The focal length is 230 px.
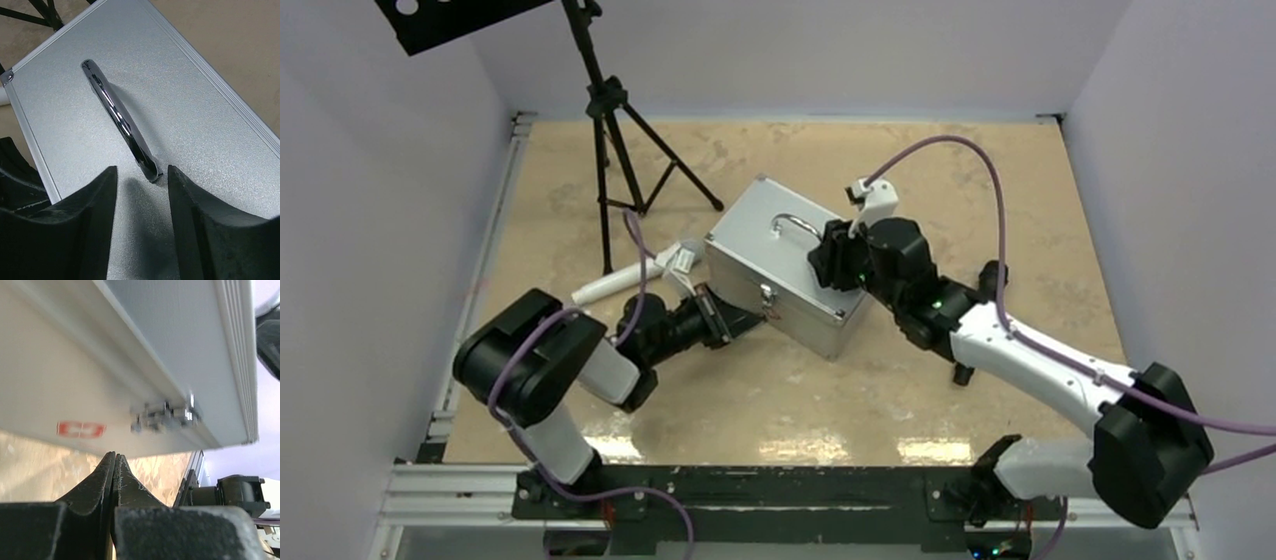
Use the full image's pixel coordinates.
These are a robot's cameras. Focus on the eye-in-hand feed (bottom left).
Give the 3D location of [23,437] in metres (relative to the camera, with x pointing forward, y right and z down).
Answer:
(0.170, -0.090, 0.014)

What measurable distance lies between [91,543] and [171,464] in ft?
1.474

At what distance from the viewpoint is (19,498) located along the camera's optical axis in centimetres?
15.8

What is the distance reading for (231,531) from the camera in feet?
0.106

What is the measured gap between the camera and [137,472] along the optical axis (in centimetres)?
33.9

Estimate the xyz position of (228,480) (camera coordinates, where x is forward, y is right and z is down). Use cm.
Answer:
(47.3, 18.2, 12.4)

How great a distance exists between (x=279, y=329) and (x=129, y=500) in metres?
0.155

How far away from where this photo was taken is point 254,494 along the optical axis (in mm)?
445

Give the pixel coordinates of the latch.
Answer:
(162, 419)

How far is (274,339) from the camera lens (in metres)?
0.161

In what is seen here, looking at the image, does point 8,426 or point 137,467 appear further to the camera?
point 137,467

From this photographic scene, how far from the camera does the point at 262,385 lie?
681 millimetres

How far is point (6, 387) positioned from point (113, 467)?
2.74 inches

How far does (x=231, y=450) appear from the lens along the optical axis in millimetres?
766

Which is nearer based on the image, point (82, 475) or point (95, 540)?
point (95, 540)

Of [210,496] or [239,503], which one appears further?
[210,496]

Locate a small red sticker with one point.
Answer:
(81, 429)

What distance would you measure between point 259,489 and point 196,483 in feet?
0.583

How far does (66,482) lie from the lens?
0.203 meters
